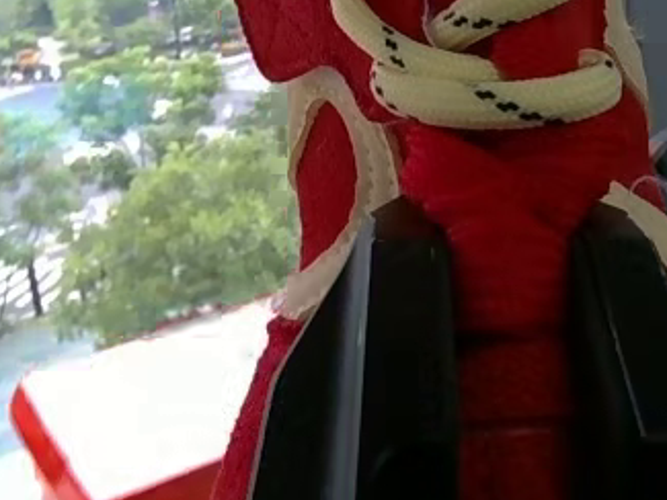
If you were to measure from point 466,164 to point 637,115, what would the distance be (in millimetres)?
26

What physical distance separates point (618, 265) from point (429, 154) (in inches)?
0.88

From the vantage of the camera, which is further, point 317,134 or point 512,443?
point 317,134

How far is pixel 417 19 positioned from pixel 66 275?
0.99 meters

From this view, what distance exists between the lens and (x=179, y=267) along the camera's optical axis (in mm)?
1084

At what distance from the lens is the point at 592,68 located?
0.277 ft

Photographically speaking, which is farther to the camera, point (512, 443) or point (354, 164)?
point (354, 164)

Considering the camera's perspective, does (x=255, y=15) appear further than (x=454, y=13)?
Yes

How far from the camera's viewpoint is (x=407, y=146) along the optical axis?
9.0 cm

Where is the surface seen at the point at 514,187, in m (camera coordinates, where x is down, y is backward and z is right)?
(-0.006, -0.079, 0.018)

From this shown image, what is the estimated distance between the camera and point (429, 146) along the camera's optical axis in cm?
8.4

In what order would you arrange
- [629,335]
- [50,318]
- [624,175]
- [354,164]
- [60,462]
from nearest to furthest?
1. [629,335]
2. [624,175]
3. [354,164]
4. [60,462]
5. [50,318]

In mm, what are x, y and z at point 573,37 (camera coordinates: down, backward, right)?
(-23, -85, 26)

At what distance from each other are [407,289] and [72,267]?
1.00m

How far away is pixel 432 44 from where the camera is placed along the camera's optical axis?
0.09 metres

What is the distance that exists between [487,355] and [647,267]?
0.055 ft

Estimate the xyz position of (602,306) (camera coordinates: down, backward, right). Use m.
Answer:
(0.005, -0.069, 0.023)

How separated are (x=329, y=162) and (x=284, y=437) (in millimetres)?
56

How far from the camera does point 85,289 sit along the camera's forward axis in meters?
1.03

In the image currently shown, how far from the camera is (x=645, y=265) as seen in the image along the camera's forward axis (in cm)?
7.2

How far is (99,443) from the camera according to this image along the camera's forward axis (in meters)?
0.46

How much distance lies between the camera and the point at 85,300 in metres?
1.04

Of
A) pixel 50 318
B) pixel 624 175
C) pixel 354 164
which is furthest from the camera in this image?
pixel 50 318
